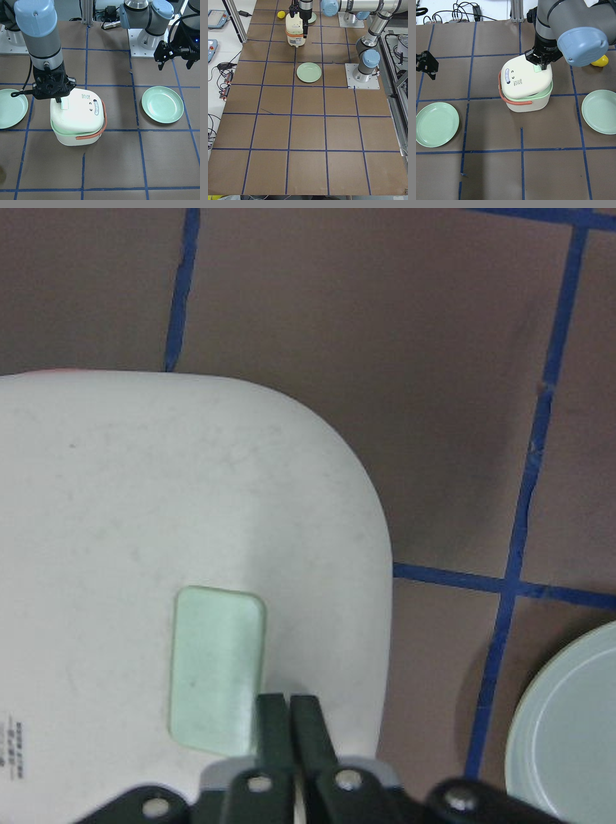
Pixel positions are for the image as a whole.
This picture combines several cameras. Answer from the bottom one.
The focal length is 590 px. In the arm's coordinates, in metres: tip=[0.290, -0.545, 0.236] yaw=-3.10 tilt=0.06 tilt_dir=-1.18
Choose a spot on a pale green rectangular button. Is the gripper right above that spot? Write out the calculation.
Pale green rectangular button: pixel (218, 668)
Where the gripper would land: (282, 692)
Error right in the picture ≈ -0.022 m
Error up in the picture ≈ 0.008 m
Picture right, in the arm's axes = (cos(yaw), sin(yaw)) = (cos(-3.10), sin(-3.10)) = (-0.999, -0.042)
Picture up, in the arm's axes = (-sin(yaw), cos(yaw)) = (0.042, -0.999)
Move = error right · picture right + error up · picture up = -0.022 · (-0.999, -0.042) + 0.008 · (0.042, -0.999) = (0.022, -0.007) m
Target = tip + move = (0.290, -0.545) + (0.022, -0.007) = (0.312, -0.552) m
Length of the move = √(0.022² + (-0.007)²) = 0.023 m
Lined up (within 0.02 m)? 0.023 ≥ 0.02, so no
